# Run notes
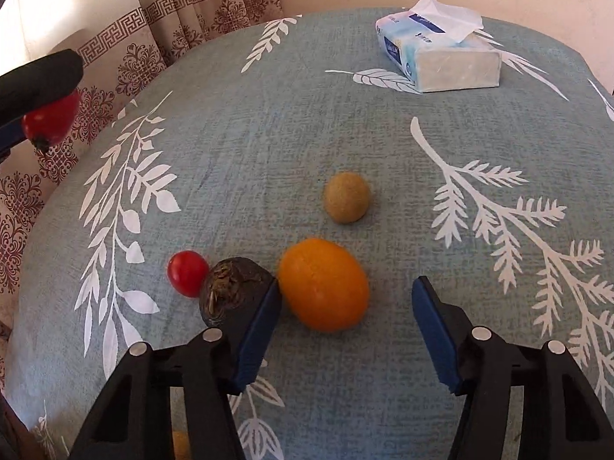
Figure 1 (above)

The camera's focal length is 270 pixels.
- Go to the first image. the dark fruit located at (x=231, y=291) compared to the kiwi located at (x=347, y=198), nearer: The dark fruit
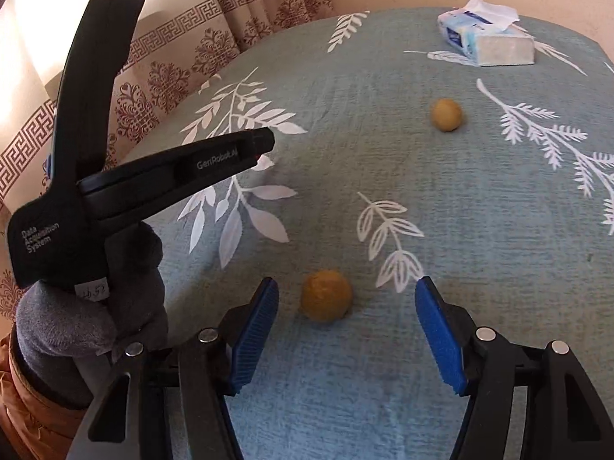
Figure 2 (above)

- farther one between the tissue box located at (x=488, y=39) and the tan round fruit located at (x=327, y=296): The tissue box
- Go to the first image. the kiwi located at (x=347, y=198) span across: 3 cm
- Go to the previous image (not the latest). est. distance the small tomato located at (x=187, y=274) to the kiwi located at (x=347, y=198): 10 cm
